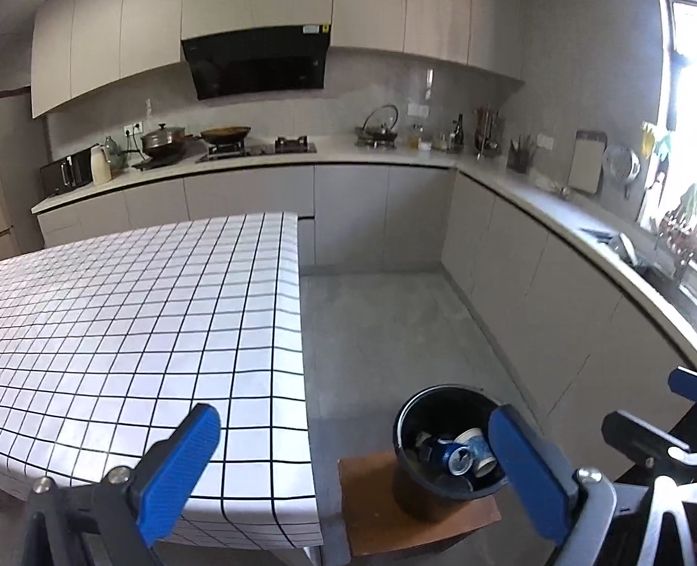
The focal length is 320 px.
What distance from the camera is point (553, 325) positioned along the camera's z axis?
1088 mm

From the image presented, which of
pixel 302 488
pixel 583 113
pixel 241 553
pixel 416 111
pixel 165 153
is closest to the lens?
pixel 302 488

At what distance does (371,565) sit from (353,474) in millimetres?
469

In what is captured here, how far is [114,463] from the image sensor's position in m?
0.220

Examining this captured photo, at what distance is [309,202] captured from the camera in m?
1.823

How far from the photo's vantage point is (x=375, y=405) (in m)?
1.290

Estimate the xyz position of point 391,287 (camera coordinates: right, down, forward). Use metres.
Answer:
(0.275, 0.029, 2.032)

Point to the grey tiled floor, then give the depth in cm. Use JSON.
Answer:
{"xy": [387, 334], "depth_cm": 167.1}

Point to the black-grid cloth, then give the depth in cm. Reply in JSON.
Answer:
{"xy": [124, 323], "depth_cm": 39.9}

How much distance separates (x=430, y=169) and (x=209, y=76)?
1.526m

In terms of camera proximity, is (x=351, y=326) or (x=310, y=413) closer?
(x=310, y=413)

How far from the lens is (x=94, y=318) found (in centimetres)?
40.6

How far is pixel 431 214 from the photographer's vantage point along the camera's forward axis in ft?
6.450

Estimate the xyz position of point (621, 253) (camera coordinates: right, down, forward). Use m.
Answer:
(1.076, -0.151, 0.929)

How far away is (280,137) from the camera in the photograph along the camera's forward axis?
1890mm

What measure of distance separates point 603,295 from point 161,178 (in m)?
2.166

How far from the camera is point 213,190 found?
5.490ft

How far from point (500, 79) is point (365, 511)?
265.4 centimetres

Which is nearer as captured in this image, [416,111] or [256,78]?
[256,78]

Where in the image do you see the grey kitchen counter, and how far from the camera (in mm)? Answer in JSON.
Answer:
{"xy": [371, 158], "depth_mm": 1741}
